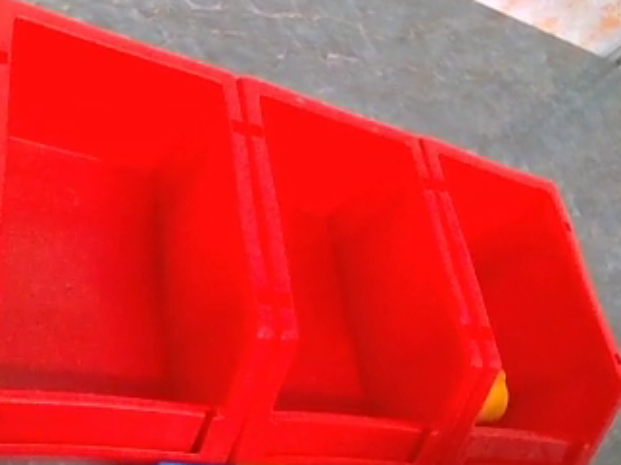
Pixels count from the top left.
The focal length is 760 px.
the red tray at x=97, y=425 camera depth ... 28 cm
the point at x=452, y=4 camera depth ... 75 cm
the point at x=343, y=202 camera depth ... 46 cm
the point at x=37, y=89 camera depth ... 34 cm
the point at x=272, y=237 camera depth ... 33 cm
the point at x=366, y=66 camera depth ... 60 cm
